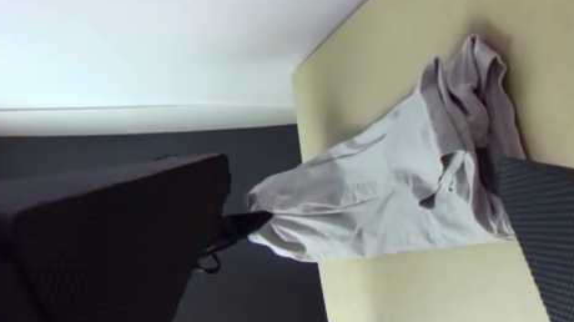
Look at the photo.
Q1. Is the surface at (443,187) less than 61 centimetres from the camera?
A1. Yes

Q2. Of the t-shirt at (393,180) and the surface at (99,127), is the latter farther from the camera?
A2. Yes

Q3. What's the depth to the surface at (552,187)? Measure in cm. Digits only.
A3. 7.6

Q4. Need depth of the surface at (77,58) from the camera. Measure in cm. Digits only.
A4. 78.8

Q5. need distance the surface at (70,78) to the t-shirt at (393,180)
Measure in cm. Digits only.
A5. 77.5

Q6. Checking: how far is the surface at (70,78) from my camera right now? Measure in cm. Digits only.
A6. 91.9

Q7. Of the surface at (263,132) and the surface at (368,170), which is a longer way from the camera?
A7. surface at (263,132)

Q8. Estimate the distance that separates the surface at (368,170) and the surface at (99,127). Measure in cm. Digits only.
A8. 135.3

